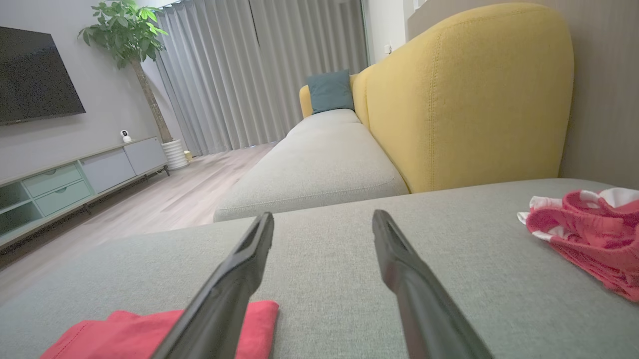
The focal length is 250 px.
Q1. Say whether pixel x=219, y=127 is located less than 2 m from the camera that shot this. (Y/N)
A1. N.

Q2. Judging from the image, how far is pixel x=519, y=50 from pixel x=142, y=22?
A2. Approx. 367.5 cm.

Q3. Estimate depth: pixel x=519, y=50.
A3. Approx. 44.1 cm.

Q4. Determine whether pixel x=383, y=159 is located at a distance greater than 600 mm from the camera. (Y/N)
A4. Y.

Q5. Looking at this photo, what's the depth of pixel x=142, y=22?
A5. Approx. 265.9 cm.

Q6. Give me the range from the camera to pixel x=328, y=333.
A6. Approx. 21.7 cm.

